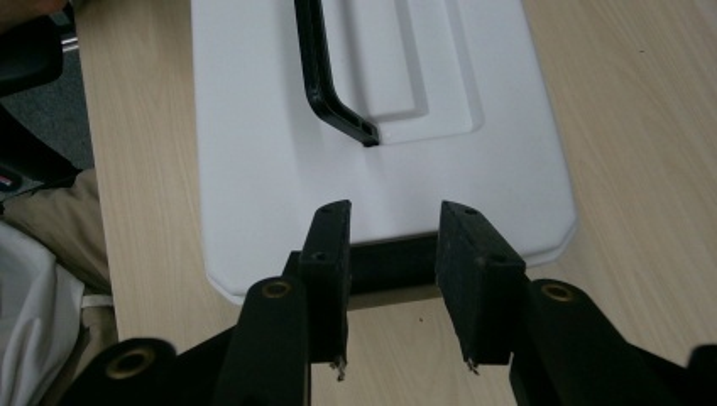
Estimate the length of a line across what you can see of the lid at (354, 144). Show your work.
Physical size ≈ 17.1 cm
Edges: (198, 152), (557, 134)
Size in pixels = √((557 − 198)² + (152 − 134)²) = 359 px
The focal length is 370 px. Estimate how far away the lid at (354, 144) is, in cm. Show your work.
Depth = focal length × physical size / size in pixels = 370 × 17.1 / 359 = 17.6 cm
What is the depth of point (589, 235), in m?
0.30
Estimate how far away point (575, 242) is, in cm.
30.3
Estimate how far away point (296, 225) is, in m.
0.16
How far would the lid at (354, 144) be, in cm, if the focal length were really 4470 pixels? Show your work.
Depth = focal length × physical size / size in pixels = 4470 × 17.1 / 359 = 212.9 cm
